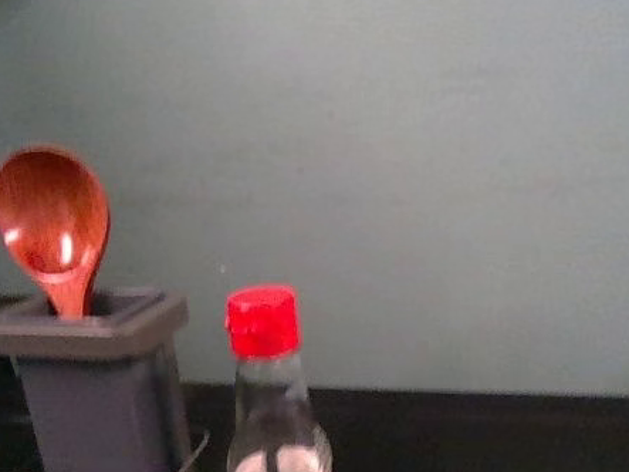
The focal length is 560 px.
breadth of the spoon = 2.1 inches.
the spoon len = 3.0 inches.
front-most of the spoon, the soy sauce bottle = The soy sauce bottle.
